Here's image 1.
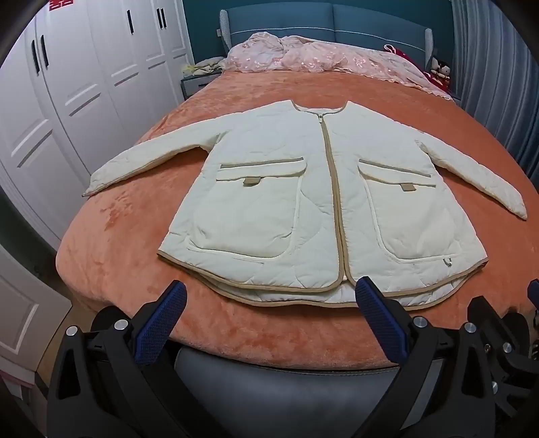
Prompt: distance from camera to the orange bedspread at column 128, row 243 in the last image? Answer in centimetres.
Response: 29.2 cm

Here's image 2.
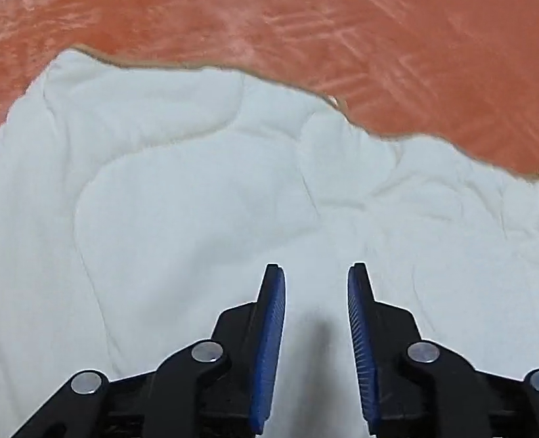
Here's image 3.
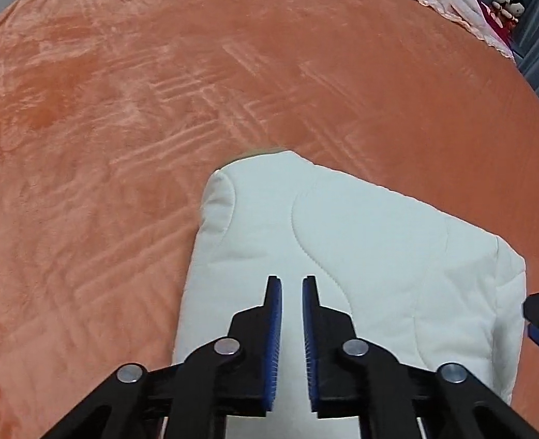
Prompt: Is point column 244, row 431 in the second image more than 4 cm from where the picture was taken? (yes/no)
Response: yes

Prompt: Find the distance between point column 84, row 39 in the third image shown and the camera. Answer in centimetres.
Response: 38.1 cm

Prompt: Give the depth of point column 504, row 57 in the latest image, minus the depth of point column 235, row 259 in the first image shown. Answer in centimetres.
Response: 75.7 cm

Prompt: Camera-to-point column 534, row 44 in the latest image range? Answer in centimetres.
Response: 125.1 cm

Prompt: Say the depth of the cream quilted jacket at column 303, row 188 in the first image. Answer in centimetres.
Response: 31.6 cm

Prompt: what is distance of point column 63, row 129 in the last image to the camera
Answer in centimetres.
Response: 30.1 cm

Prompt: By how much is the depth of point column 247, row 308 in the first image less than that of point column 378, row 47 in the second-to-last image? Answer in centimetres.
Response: 11.5 cm

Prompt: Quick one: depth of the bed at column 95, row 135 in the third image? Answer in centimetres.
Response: 31.1 cm

